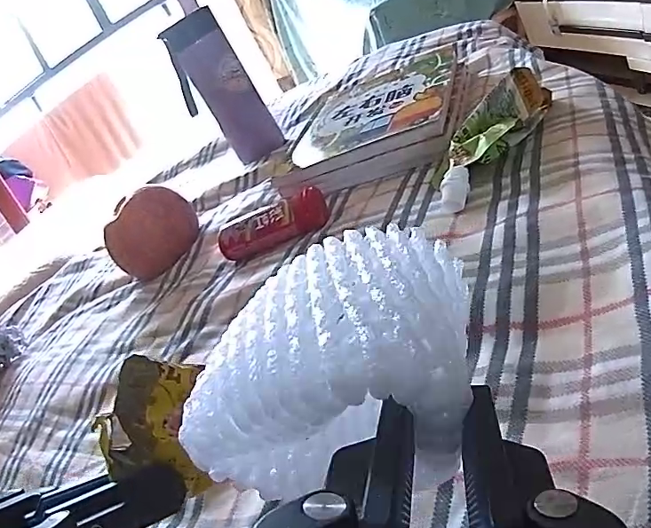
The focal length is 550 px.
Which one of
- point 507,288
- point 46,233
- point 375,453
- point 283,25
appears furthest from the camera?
point 283,25

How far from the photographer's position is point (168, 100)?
3.703 meters

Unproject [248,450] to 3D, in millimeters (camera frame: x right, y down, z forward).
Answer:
(-19, 43, 123)

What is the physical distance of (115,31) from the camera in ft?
11.752

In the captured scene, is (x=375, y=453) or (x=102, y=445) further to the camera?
(x=102, y=445)

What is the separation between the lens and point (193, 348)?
1.218 ft

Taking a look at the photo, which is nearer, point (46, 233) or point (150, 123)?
point (46, 233)

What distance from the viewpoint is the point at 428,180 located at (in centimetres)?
39.1

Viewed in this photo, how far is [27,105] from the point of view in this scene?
357.1 centimetres

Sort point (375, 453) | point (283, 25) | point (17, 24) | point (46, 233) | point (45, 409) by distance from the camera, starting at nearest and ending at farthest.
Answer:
point (375, 453) → point (45, 409) → point (46, 233) → point (283, 25) → point (17, 24)

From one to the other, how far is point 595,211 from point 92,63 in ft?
13.544

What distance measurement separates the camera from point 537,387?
201 mm

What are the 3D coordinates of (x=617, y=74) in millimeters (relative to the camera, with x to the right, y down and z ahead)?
(830, -563, 1358)

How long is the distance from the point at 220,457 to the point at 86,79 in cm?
410.5

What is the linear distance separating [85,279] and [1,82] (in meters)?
3.820

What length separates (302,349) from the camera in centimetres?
11.2

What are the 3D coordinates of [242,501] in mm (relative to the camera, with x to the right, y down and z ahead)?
(-43, 110, 238)

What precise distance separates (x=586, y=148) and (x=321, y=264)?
0.801ft

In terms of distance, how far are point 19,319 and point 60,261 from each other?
92.6cm

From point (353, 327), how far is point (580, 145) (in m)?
0.263

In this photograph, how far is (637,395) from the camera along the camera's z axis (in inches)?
6.66

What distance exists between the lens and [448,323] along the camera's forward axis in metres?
0.109

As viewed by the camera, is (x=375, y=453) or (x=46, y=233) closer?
(x=375, y=453)
